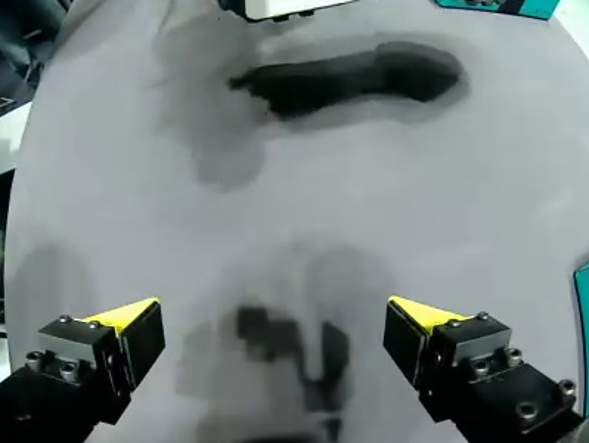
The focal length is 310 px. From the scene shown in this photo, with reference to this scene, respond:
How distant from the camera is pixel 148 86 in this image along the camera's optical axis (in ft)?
1.002

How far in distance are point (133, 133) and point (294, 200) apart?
0.183 m

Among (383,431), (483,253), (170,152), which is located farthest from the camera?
(170,152)

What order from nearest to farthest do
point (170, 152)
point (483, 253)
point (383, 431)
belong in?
point (383, 431)
point (483, 253)
point (170, 152)

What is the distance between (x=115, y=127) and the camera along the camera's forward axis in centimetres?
28.9

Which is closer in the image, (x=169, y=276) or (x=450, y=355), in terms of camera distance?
(x=450, y=355)

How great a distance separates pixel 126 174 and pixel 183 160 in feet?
0.204

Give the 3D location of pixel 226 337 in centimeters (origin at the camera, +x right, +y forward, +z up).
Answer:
(-5.2, 23.1, -9.2)

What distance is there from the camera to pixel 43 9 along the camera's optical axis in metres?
0.858

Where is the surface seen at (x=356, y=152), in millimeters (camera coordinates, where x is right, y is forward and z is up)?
(57, 277, 62)

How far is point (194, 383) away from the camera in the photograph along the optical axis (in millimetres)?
219

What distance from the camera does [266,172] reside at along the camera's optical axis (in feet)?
0.893

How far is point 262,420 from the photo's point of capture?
8.32 inches

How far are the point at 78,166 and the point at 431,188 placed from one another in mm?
359

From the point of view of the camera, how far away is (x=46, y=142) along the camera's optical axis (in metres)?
0.286

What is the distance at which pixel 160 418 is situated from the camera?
0.208 m

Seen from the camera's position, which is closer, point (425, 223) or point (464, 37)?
point (425, 223)

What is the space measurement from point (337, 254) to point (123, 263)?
186mm

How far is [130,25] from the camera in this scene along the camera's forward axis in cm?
34.3

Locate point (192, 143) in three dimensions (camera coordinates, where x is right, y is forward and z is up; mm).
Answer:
(-97, 281, 73)

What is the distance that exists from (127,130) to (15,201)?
0.176 meters

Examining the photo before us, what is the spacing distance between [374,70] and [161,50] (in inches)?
10.19
